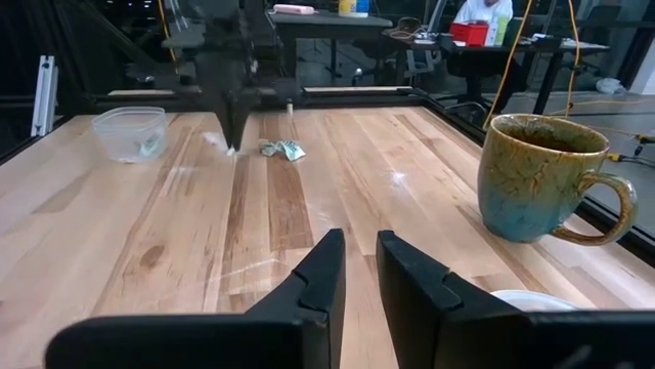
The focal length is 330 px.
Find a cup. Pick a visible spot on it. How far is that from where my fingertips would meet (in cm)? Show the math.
Where the fingertips would meet: at (364, 243), depth ≈ 10.9 cm
Cup: at (544, 153), depth ≈ 27.6 cm
Ahead = object depth − fingertip depth = 27.6 − 10.9 = 16.7 cm
Right of the fingertips ≈ 16.8 cm
Down from the fingertips ≈ -4.7 cm
Total distance = √(ahead² + right² + down²) = √(16.7² + 16.8² + (-4.7)²) = 24.1 cm
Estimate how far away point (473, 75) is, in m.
2.568
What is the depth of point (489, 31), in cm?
233.4
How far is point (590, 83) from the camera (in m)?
3.810
